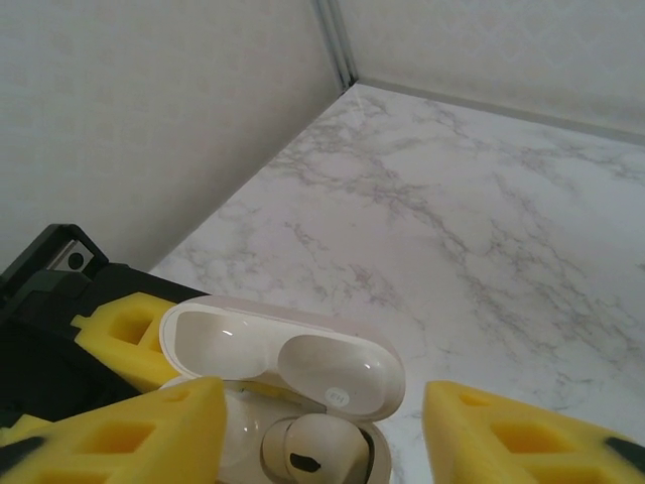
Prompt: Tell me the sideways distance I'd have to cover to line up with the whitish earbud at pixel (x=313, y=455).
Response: left: 0.2 centimeters

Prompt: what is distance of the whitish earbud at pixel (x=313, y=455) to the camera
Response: roughly 8.6 centimeters

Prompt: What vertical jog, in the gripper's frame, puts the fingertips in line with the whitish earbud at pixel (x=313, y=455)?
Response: down: 0.6 centimeters

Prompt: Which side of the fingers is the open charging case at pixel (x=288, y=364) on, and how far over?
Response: left: 0.8 centimeters

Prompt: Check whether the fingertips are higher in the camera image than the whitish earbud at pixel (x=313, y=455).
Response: yes

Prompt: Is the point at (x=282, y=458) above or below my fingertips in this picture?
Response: below

